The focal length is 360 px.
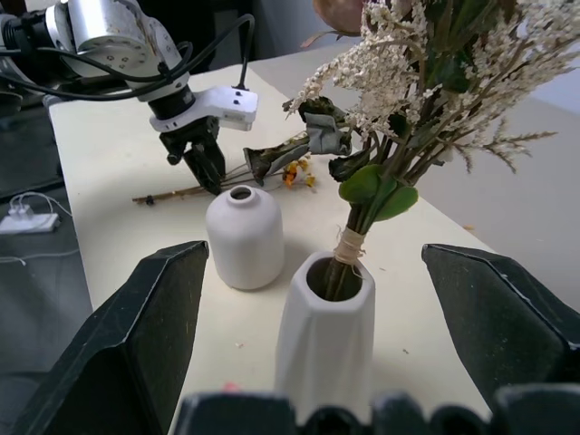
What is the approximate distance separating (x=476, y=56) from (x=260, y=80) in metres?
0.671

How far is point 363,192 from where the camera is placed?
167 mm

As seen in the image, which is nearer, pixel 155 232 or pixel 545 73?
pixel 545 73

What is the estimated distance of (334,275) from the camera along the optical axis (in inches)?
7.89

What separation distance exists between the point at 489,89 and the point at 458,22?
0.029 metres

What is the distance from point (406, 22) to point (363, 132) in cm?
4.0

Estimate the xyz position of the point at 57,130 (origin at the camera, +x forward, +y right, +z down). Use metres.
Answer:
(0.591, -0.380, -0.146)

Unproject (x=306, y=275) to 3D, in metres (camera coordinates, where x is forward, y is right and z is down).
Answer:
(0.198, 0.011, 0.032)

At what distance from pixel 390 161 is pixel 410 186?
0.068ft

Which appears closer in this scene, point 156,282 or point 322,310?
point 156,282

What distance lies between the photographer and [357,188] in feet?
0.540

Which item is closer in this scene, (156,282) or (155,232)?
(156,282)

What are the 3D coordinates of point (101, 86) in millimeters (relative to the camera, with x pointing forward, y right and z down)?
(354, -184, -131)

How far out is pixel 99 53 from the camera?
310 mm

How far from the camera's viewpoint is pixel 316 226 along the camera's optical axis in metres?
0.416

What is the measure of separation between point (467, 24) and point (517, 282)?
9.0cm

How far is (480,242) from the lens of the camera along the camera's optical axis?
15.80 inches

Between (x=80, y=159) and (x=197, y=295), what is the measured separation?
1.705ft

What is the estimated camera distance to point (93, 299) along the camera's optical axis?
34.5cm

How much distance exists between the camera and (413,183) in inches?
6.70

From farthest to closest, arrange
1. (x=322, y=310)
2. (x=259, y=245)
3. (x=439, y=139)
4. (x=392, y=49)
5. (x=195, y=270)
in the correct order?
(x=259, y=245) > (x=322, y=310) > (x=439, y=139) > (x=392, y=49) > (x=195, y=270)

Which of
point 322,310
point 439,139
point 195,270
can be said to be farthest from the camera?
point 322,310

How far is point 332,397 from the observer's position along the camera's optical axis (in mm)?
224
